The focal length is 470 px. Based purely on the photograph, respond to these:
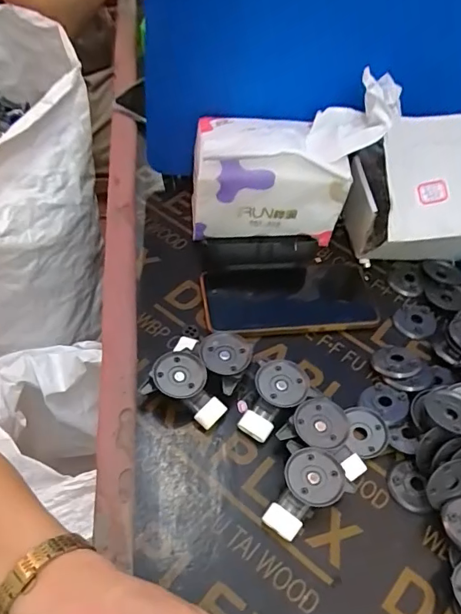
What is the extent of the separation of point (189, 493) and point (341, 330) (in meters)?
0.21

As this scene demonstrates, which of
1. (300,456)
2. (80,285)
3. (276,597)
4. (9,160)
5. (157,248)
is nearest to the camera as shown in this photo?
(276,597)

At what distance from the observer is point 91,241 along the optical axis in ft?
2.34

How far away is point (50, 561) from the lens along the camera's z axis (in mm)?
225

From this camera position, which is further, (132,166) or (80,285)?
(80,285)

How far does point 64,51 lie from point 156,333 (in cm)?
46.6

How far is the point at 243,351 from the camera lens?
1.289 ft

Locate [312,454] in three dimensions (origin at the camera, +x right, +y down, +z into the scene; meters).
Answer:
(0.061, 0.111, 0.340)

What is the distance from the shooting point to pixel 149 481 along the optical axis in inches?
13.21

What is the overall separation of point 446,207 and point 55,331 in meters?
0.52

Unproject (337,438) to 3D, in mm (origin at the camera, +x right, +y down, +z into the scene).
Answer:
(82, 103, 356)

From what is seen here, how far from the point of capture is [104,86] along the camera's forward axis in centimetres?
100.9

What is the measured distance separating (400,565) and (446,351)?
0.662 ft

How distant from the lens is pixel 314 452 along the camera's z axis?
340mm

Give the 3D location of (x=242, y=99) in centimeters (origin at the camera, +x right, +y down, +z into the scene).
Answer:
(1.3, -29.9, 76.1)

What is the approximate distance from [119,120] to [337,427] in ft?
1.53

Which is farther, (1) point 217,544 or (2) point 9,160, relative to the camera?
(2) point 9,160

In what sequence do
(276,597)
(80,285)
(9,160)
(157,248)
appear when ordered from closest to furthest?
1. (276,597)
2. (157,248)
3. (9,160)
4. (80,285)

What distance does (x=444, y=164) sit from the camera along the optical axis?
1.579 ft

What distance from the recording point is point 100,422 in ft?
1.16

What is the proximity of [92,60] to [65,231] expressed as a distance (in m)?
0.52

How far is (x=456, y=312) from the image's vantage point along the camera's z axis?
1.552ft

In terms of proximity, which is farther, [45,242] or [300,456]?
[45,242]
